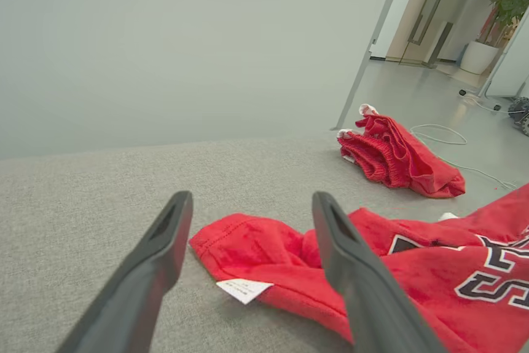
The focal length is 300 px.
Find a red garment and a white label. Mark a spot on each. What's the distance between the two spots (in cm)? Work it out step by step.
Red garment: pixel (398, 162), depth ~ 36.9 cm
White label: pixel (242, 288), depth ~ 19.7 cm
Difference in the image plane ~ 21.5 cm
Depth difference = 36.9 - 19.7 = 17.2 cm
Distance = sqrt(difference in the image plane**2 + depth difference**2) = sqrt(21.5**2 + 17.2**2) = 27.5 cm
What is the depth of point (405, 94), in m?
2.453
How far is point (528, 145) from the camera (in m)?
1.901
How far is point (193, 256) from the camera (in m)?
0.232
